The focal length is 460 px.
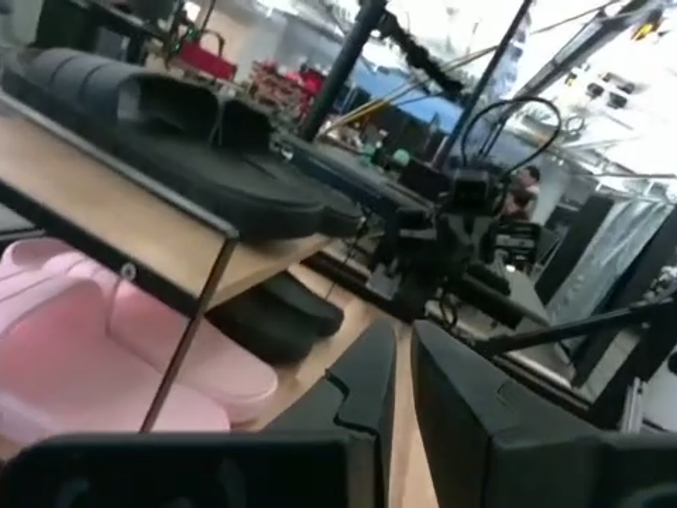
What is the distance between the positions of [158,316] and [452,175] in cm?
37.1

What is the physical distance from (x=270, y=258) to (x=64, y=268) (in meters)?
0.190

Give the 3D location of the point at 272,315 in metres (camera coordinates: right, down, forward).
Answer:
(-0.064, 0.061, 0.460)

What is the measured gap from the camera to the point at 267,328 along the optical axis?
0.436m

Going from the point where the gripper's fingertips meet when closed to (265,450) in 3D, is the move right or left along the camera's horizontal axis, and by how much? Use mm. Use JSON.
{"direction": "left", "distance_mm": 21}

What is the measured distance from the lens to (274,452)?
3.5 cm

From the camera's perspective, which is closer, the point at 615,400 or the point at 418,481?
the point at 418,481

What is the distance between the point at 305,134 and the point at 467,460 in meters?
1.282

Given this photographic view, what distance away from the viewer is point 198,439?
0.035m

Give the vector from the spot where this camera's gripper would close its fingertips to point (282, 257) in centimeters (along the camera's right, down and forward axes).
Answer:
(-5.3, -1.8, 20.8)

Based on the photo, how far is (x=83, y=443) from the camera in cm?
3.5

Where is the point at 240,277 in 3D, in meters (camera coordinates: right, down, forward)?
(-0.053, 0.013, 0.254)

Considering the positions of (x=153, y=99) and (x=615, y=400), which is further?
(x=615, y=400)

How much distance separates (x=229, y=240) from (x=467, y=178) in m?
0.415

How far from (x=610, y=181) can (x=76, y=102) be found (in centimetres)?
414.2

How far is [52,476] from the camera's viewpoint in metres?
0.036

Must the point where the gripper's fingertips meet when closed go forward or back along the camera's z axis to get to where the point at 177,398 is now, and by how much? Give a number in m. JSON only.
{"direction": "forward", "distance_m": 0.203}

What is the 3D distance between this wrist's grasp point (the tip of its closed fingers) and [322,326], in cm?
38.7

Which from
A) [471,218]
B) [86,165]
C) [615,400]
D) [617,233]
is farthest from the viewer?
[617,233]

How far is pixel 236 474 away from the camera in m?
0.035

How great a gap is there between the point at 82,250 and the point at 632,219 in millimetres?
3682

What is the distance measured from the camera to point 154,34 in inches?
145.78

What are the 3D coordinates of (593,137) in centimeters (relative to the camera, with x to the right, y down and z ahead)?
(210.2, -95.9, 364.8)

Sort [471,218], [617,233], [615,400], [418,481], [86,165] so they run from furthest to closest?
[617,233], [615,400], [471,218], [418,481], [86,165]

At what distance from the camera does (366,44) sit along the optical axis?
3.861ft

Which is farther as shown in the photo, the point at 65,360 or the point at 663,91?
the point at 663,91

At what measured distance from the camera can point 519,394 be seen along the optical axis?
0.067 meters
